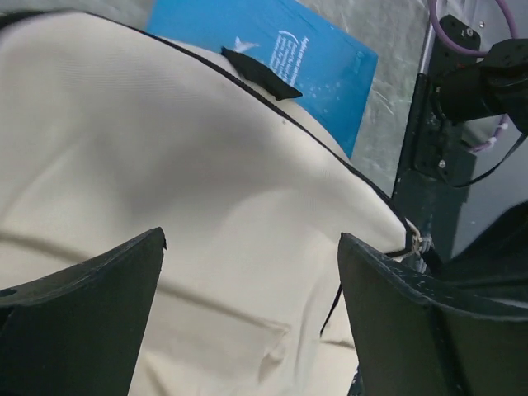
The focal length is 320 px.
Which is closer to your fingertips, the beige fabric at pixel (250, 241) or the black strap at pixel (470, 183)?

the beige fabric

